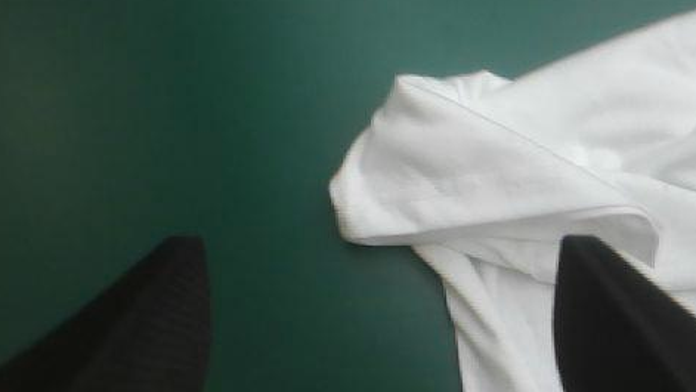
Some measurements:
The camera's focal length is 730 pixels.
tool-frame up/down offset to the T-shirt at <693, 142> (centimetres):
down by 8
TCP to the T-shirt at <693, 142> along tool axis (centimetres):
22
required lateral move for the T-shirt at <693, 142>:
right
